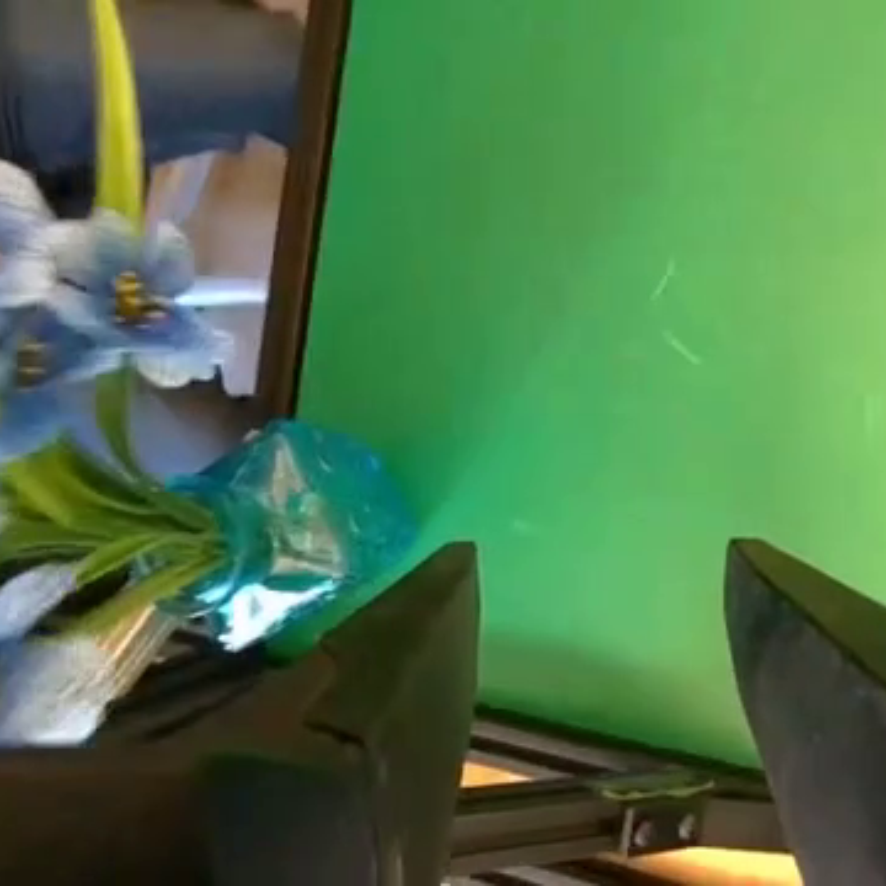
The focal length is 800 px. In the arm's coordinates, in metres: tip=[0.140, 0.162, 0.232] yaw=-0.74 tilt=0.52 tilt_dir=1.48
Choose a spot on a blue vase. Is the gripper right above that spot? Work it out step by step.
Blue vase: at (296, 532)
Spot straight below the gripper: (739, 510)
Offset right in the image ≈ -0.138 m
Offset up in the image ≈ -0.005 m
Image right, in the arm's axes = (cos(yaw), sin(yaw)) = (cos(-0.74), sin(-0.74)) = (0.738, -0.674)
Image up, in the arm's axes = (-sin(yaw), cos(yaw)) = (0.674, 0.738)
Move = offset right * image right + offset up * image up = -0.138 * (0.738, -0.674) + (-0.005) * (0.674, 0.738) = (-0.105, 0.089) m
Goal = tip + move = (0.140, 0.162) + (-0.105, 0.089) = (0.035, 0.251) m
Length of the move = sqrt((-0.105)^2 + 0.089^2) = 0.138 m
Lined up (within 0.02 m)? 0.138 >= 0.02, so no
